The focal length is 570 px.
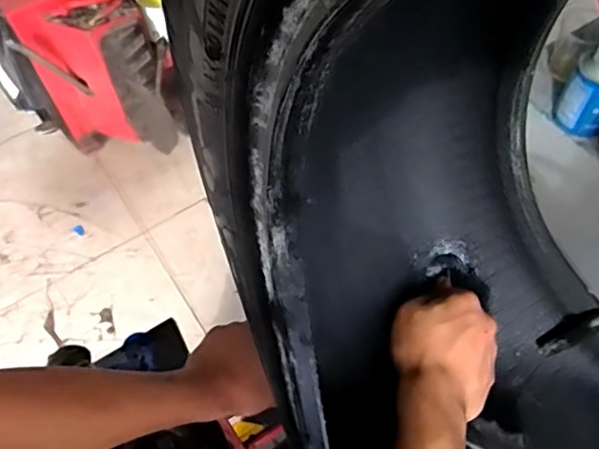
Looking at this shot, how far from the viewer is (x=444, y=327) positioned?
0.425 meters

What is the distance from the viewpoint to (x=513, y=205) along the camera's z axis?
1.353ft

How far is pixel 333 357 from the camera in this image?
0.458 meters

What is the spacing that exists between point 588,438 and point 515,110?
278 millimetres

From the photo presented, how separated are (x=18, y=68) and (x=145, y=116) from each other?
1.218 feet

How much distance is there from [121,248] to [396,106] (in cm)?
143.8

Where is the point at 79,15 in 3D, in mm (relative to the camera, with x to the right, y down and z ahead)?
(-594, -565, 1550)

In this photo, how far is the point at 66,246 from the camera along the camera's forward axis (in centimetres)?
173.8

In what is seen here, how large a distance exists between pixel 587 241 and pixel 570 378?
0.366 metres

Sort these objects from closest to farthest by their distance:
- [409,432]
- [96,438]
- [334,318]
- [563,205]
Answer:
[409,432]
[96,438]
[334,318]
[563,205]

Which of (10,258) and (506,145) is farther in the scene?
(10,258)

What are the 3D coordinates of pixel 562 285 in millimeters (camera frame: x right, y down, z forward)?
(207, 48, 439)

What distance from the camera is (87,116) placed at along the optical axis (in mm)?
1859

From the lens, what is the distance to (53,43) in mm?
1586

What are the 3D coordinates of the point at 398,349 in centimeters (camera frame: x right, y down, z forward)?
(7.6, 9.6, 43.2)

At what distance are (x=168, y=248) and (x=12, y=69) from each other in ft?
2.269

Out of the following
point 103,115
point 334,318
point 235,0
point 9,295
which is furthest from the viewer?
point 103,115

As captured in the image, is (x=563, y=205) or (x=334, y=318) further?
(x=563, y=205)

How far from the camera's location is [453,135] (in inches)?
17.42

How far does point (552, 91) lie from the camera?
72.9 centimetres

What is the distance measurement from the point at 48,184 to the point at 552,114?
5.447 ft

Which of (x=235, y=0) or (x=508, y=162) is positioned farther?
(x=508, y=162)

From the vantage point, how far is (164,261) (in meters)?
1.666
